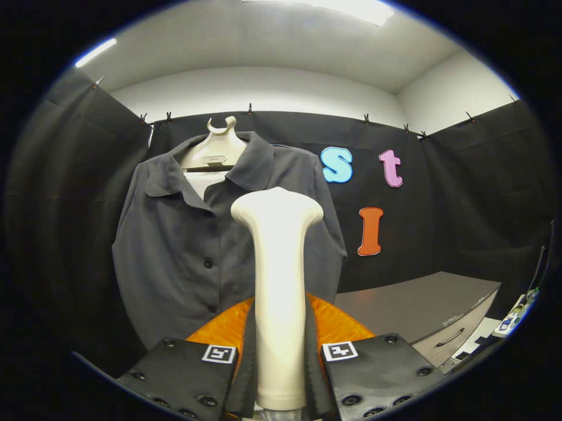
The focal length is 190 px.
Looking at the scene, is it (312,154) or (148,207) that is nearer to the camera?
(148,207)

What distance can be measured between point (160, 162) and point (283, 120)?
0.986 m

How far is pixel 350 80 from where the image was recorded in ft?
5.889

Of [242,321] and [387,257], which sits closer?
[242,321]

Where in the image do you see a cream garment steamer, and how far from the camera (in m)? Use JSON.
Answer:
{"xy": [278, 280], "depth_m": 0.122}

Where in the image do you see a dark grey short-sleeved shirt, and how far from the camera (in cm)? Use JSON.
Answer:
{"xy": [182, 245], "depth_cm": 29.9}

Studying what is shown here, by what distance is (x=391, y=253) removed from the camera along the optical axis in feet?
3.382

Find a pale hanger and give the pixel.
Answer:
(218, 149)

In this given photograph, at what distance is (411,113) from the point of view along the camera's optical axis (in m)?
1.760

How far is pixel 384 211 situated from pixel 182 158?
1112mm

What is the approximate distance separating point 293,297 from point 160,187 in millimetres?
331

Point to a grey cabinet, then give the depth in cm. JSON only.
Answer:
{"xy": [427, 310], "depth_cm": 31.8}

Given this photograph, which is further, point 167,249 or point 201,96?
point 201,96

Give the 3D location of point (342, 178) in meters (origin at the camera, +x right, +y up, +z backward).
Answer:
(0.358, 0.215, -1.062)

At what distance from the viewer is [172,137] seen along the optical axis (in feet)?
3.419

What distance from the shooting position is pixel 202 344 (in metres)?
0.059

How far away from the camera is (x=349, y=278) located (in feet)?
3.267

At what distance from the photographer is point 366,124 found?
1183mm

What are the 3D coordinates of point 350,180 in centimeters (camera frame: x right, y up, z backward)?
(41.1, 20.7, -106.9)

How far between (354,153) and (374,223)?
1.673 feet

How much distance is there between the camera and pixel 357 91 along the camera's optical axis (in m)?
1.753
